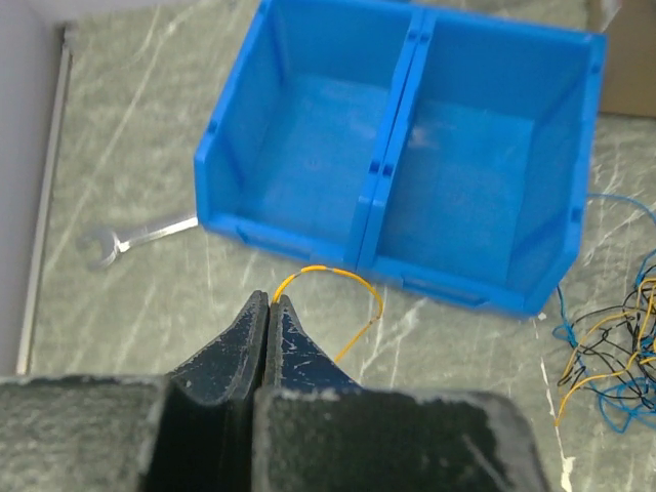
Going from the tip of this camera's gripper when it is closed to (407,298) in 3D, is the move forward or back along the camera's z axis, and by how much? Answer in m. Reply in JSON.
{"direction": "forward", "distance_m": 0.291}

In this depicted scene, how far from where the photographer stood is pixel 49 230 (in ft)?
1.579

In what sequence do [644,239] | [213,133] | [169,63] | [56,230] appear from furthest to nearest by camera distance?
[169,63] > [56,230] > [644,239] > [213,133]

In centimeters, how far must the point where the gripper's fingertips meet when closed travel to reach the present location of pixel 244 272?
31.4

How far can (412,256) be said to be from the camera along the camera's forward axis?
0.446m

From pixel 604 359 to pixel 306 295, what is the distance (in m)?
0.274

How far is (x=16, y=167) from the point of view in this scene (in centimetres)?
50.1

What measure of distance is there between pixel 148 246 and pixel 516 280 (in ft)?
1.213

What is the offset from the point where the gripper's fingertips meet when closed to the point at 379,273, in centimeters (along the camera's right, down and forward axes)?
(6.2, 0.5, 24.0)

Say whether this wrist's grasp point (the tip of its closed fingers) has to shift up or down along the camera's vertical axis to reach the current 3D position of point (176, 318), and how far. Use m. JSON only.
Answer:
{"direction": "down", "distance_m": 0.056}

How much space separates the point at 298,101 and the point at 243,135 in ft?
0.346

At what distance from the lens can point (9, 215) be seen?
1.574 feet

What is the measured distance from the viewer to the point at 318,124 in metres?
0.496

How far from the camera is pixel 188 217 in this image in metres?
0.472

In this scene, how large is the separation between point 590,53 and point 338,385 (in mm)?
423

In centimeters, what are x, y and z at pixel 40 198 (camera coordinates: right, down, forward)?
(-36.9, -6.1, 53.6)

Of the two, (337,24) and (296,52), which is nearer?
(337,24)

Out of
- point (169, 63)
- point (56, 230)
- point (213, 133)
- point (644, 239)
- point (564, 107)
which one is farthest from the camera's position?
point (169, 63)

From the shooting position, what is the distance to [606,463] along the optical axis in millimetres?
389

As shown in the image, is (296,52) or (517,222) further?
(296,52)

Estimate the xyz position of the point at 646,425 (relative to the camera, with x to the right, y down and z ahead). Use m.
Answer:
(0.271, 0.154, 0.397)

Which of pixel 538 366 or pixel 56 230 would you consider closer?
pixel 538 366

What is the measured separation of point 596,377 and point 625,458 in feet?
0.218

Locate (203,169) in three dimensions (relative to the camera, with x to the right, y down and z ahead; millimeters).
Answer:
(-105, -64, 364)

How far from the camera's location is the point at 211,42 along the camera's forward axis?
21.73 inches

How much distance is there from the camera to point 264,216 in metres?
0.464

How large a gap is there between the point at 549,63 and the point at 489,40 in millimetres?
59
